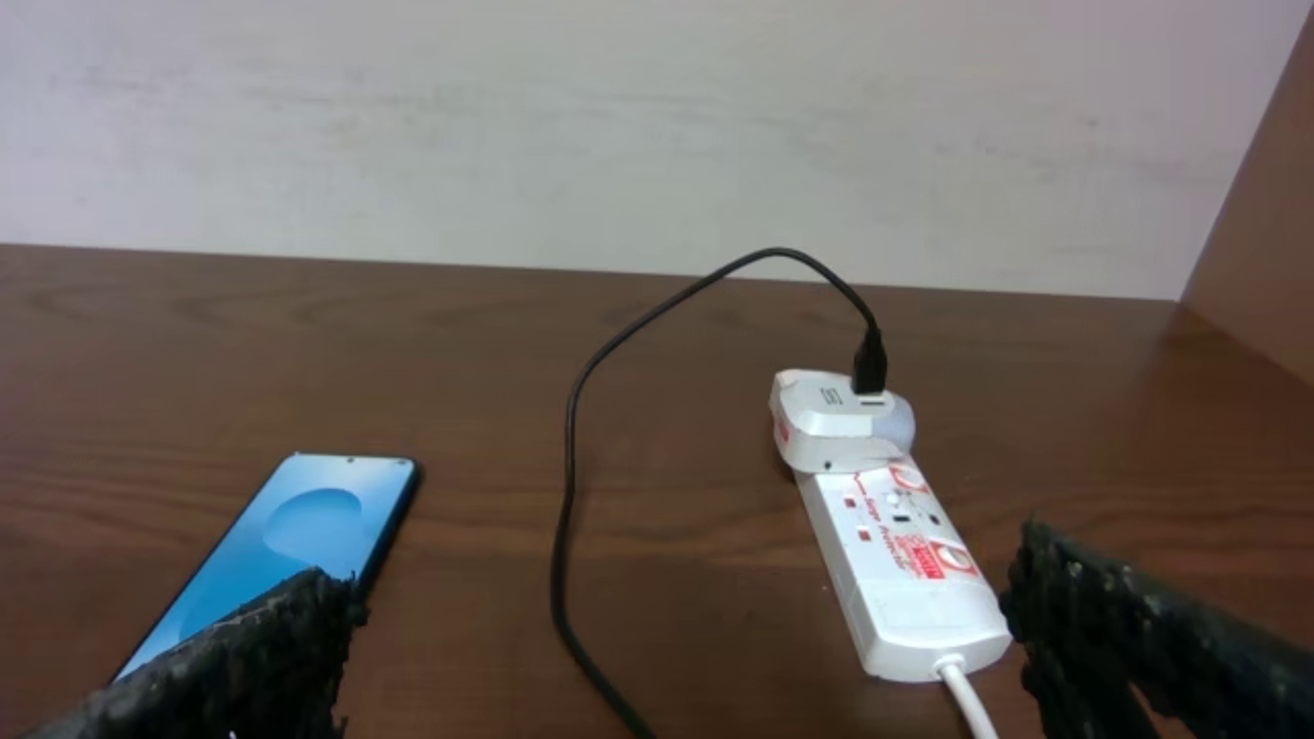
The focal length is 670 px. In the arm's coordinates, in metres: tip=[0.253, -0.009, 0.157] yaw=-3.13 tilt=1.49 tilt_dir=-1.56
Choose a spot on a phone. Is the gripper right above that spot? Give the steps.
Phone: at (321, 516)
Where the gripper would land: below the image
Offset right in the image ≈ -0.148 m
Offset up in the image ≈ 0.177 m
Image right, in the arm's axes = (cos(yaw), sin(yaw)) = (cos(-3.13), sin(-3.13)) = (-1.000, -0.012)
Image up, in the arm's axes = (-sin(yaw), cos(yaw)) = (0.012, -1.000)
Move = offset right · image right + offset up · image up = -0.148 · (-1.000, -0.012) + 0.177 · (0.012, -1.000) = (0.150, -0.175) m
Goal = tip + move = (0.253, -0.009) + (0.150, -0.175) = (0.403, -0.184) m
Distance to move = √(0.150² + (-0.175)²) = 0.230 m
Lined up (within 0.02 m)? 0.230 ≥ 0.02, so no
